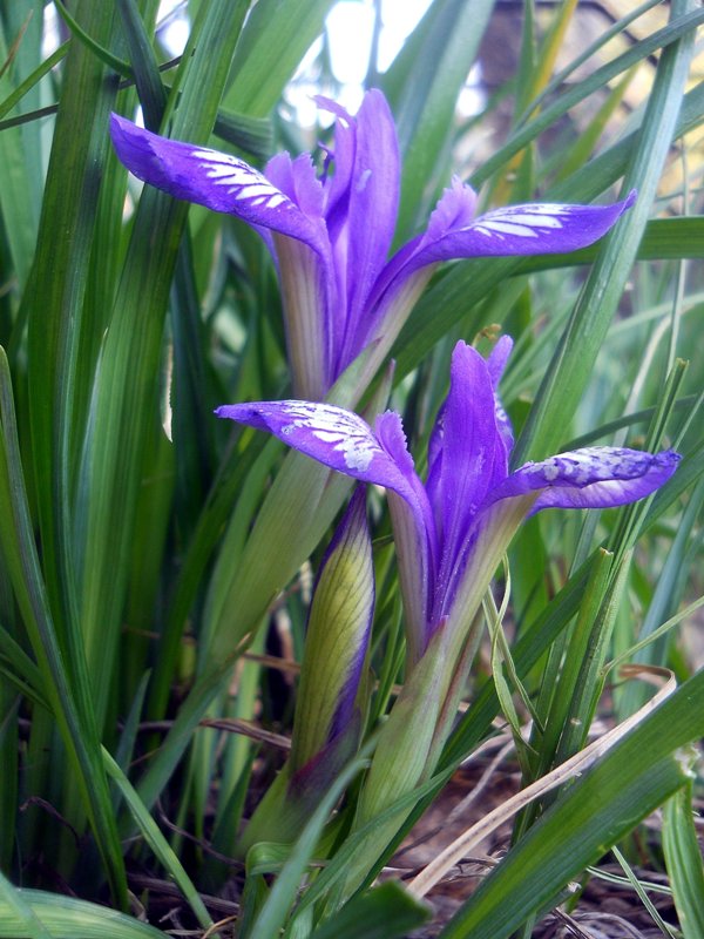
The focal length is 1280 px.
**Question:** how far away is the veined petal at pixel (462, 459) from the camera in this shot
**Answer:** 0.143 metres

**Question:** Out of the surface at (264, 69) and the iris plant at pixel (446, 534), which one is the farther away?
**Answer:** the surface at (264, 69)

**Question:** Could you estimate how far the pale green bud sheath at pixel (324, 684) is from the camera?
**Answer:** 0.145 metres

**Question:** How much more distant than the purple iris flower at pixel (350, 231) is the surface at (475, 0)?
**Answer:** 0.039 metres

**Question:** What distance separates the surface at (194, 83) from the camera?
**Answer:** 0.144 metres

